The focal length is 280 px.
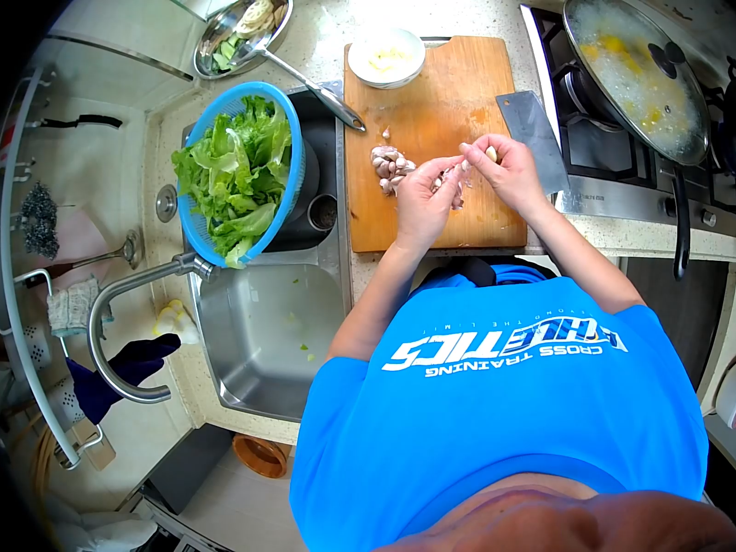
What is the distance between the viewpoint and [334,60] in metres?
0.400

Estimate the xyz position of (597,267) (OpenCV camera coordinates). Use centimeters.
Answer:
(26.3, -1.3, 24.8)

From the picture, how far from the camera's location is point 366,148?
402 mm

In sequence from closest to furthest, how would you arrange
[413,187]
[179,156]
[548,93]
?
[413,187] < [548,93] < [179,156]

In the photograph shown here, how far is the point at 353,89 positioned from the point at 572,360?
0.464 metres

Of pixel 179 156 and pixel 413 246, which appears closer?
pixel 413 246

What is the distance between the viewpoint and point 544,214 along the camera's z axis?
265 millimetres

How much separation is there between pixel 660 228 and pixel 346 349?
643 millimetres

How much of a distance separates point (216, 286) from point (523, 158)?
659 mm

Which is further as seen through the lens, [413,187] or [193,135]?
[193,135]

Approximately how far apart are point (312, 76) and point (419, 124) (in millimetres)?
224

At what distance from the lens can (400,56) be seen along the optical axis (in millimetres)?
348

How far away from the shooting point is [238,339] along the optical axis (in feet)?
2.263

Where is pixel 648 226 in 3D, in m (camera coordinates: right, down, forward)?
(0.538, -0.105, 0.339)

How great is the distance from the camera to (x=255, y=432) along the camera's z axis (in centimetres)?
60.7

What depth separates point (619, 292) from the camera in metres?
0.231

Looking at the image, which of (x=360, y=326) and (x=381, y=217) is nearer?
(x=360, y=326)

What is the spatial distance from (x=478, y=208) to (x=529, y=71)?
0.940 feet

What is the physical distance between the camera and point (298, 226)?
62.4 cm

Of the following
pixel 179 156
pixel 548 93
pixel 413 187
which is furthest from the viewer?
pixel 179 156

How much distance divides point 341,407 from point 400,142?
1.188 feet

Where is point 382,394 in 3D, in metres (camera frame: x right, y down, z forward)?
(0.011, 0.100, 0.226)

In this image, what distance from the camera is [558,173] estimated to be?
351 mm
